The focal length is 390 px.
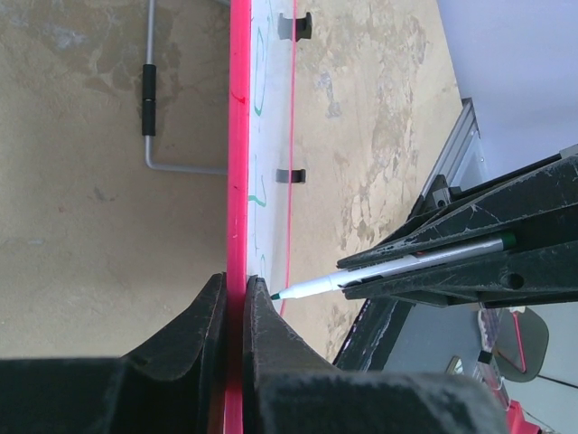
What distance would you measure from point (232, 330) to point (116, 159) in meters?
0.212

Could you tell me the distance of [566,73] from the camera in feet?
2.238

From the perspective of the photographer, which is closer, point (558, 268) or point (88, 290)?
point (558, 268)

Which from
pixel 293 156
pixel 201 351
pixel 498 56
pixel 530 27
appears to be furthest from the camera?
pixel 498 56

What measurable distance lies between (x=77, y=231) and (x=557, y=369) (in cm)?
286.8

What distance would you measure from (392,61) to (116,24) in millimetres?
415

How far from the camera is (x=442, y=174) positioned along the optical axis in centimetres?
73.1

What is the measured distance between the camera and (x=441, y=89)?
27.83 inches

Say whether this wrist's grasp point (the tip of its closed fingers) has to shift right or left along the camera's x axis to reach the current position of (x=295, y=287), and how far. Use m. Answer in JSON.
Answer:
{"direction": "right", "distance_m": 0.023}

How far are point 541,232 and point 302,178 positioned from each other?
24.8 centimetres

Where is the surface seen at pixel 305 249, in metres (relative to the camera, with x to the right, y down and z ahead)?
(0.018, 0.038, 0.458)

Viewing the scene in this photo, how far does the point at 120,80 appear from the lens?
28.1cm

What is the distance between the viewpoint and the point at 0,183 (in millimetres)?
228

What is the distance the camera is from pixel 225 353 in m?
0.107

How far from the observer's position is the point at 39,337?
250 millimetres

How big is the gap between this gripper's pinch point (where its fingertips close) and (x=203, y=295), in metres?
0.031

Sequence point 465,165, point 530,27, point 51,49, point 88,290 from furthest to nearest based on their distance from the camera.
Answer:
1. point 465,165
2. point 530,27
3. point 88,290
4. point 51,49

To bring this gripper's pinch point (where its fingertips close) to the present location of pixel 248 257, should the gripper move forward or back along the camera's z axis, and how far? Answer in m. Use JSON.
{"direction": "back", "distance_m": 0.018}

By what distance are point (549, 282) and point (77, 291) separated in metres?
0.286

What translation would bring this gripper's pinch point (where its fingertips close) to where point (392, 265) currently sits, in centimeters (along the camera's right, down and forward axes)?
(7.4, 0.0, 6.4)

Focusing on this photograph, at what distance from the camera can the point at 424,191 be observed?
27.02 inches

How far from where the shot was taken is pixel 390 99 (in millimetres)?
580

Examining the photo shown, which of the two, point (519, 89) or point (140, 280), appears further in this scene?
point (519, 89)

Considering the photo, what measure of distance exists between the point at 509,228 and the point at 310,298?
0.295 metres

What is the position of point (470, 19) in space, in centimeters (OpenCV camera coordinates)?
(30.8, -33.7, 68.6)

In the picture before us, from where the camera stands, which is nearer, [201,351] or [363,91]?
[201,351]

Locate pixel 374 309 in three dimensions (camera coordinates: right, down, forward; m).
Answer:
(0.124, 0.136, 0.580)
